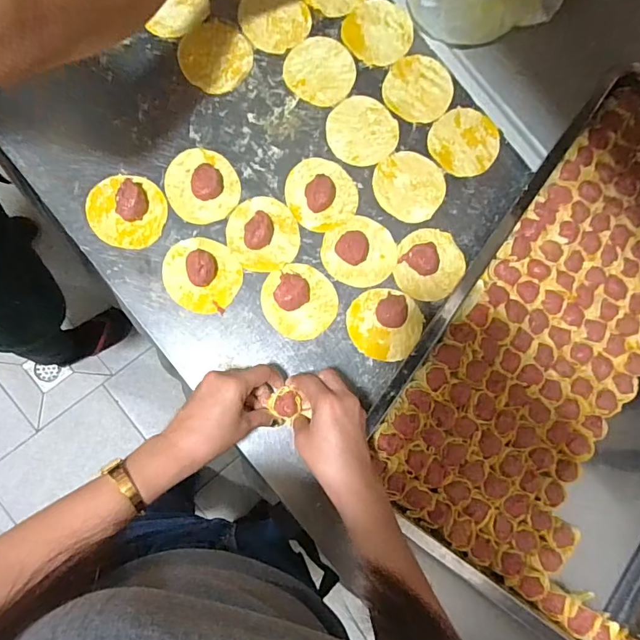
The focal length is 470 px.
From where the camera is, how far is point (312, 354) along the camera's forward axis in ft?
1.685

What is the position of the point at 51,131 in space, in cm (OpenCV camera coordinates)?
(-29.2, -20.2, 49.6)

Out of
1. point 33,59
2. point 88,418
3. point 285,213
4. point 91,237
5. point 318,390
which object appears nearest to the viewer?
point 33,59

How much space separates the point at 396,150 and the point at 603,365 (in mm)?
335

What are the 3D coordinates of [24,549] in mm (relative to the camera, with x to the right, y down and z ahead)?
(-203, 157, 281)

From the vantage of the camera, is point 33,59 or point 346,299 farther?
point 346,299

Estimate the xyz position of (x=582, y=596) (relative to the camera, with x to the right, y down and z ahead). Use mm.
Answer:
(268, 288, 490)

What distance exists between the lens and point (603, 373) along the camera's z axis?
1.793ft

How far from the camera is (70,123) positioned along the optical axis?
0.505 m

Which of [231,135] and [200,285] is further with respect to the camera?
[231,135]

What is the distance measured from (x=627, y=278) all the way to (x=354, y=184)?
322mm

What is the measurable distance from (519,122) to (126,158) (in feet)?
1.543

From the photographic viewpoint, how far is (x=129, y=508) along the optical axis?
0.338m

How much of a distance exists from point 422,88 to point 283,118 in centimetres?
17.5

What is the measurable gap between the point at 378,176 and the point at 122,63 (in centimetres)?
31.6

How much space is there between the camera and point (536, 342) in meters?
0.540

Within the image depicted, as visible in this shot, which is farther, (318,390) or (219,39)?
(219,39)

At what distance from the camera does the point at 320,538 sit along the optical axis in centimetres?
47.2

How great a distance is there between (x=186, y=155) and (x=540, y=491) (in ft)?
1.733

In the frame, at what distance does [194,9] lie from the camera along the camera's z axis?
571 millimetres

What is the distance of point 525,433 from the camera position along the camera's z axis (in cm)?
51.3

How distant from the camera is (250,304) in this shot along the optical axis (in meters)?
0.512

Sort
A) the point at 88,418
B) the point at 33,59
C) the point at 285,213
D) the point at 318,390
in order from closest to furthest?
the point at 33,59 < the point at 318,390 < the point at 285,213 < the point at 88,418
